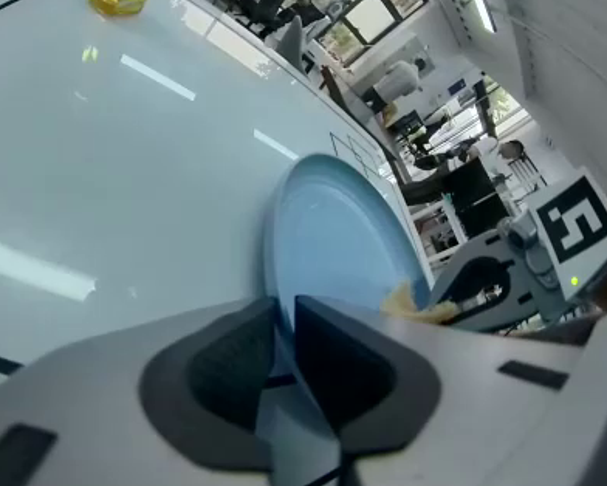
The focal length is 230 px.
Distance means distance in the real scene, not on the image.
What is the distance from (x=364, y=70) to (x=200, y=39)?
4.413 metres

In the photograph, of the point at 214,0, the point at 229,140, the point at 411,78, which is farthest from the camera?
the point at 411,78

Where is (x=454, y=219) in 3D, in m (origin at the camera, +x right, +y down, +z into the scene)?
(1.519, -0.180, 2.173)

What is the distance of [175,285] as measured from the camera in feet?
0.375

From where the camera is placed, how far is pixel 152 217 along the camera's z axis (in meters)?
0.113

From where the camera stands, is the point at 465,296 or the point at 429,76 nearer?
the point at 465,296

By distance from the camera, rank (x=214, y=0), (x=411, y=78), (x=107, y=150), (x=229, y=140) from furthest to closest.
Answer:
(x=411, y=78), (x=214, y=0), (x=229, y=140), (x=107, y=150)

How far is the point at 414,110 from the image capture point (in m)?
4.221

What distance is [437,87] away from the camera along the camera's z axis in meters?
3.959

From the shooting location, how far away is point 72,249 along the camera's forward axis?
79mm

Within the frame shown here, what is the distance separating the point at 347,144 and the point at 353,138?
0.219 ft

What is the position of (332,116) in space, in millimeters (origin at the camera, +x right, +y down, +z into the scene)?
(61, -244, 411)

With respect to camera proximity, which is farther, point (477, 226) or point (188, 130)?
point (477, 226)

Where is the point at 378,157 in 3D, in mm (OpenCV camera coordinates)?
(191, -207, 544)

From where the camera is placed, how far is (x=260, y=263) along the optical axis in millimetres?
163

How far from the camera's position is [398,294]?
25.5cm

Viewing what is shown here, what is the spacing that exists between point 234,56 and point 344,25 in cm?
466.0

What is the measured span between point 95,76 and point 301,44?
1084 mm

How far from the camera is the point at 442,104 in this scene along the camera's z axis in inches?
170.23

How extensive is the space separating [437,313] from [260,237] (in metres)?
0.180

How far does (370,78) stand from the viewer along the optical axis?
133.99 inches

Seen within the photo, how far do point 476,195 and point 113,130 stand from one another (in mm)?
2732

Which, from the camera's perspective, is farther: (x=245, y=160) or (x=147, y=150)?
(x=245, y=160)
